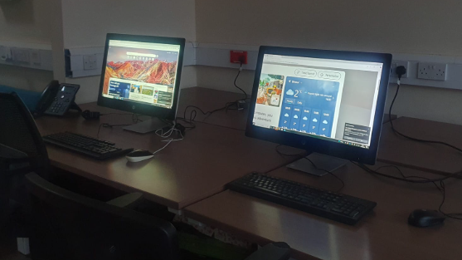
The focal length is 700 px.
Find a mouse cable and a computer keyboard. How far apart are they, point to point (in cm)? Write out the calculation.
Mouse cable: at (415, 181), depth ~ 219.5 cm
Computer keyboard: at (304, 198), depth ~ 204.0 cm
Offset across the image ~ 36.4 cm
Depth offset = 219.5 - 204.0 = 15.5 cm
Straight-line distance = sqrt(offset across the image**2 + depth offset**2) = sqrt(36.4**2 + 15.5**2) = 39.6 cm
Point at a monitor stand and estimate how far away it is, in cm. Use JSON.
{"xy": [318, 163], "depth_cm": 235.0}
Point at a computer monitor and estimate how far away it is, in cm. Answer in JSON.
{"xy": [320, 101], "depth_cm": 228.3}
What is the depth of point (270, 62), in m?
2.41
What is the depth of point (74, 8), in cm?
314.9
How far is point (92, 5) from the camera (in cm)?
322.9
